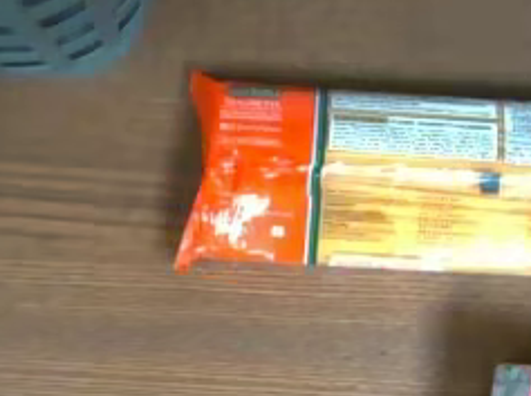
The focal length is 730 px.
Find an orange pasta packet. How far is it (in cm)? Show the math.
Position in the image: (364, 180)
Opposite edges: (505, 272), (518, 104)
Size in pixels = √((518 − 505)² + (272 − 104)²) = 169 px
Actual size ≈ 7.6 cm
Distance from the camera = focal length × actual size ÷ size in pixels = 730 × 7.6 ÷ 169 = 32.8 cm
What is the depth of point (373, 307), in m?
0.353
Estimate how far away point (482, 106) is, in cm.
33.0
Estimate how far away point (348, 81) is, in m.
0.367
